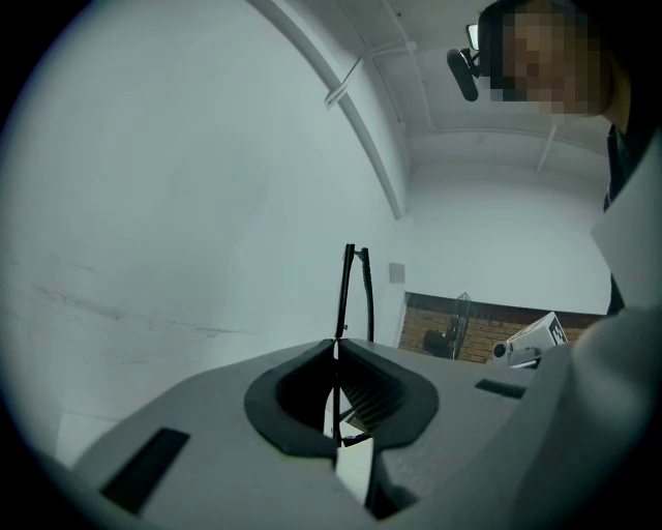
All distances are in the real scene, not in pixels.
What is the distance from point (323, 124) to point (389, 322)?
1.540 metres

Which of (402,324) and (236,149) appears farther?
(402,324)

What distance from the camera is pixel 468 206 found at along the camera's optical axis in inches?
52.77

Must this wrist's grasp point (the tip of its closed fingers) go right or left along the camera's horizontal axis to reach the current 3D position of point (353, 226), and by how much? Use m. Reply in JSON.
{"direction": "right", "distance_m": 0.100}

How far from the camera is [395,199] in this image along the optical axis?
4.131 feet

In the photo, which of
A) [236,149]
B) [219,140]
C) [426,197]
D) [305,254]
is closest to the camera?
[219,140]

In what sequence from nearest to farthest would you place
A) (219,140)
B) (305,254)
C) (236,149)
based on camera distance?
(219,140), (236,149), (305,254)

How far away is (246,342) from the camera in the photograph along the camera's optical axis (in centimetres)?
38.9

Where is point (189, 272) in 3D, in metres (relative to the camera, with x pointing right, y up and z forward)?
(-0.311, -0.021, 0.269)

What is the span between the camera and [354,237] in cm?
83.1

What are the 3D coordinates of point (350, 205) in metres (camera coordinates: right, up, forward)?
(0.088, 0.295, 0.766)

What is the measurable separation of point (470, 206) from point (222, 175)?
208.5cm

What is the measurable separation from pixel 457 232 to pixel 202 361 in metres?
1.997

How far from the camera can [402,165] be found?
140.0 cm

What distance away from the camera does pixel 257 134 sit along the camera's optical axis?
33.8 cm

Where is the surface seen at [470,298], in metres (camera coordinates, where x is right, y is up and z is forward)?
(1.213, -0.314, 1.103)

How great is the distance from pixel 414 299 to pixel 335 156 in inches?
58.22

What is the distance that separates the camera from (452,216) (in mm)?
1398

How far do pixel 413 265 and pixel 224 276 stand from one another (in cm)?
153.5

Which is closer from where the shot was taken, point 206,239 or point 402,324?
point 206,239

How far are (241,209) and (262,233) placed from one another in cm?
8.6

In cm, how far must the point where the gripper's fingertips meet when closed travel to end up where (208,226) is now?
36.8

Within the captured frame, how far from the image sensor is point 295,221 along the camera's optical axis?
0.500m

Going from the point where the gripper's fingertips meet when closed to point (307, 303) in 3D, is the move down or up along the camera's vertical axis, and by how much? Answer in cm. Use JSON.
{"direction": "down", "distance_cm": 10.3}

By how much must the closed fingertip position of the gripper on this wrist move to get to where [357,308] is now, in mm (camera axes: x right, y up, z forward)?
(144, -232, 835)

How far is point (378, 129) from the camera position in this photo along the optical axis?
2.793 feet

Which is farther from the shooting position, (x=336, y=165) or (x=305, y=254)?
(x=336, y=165)
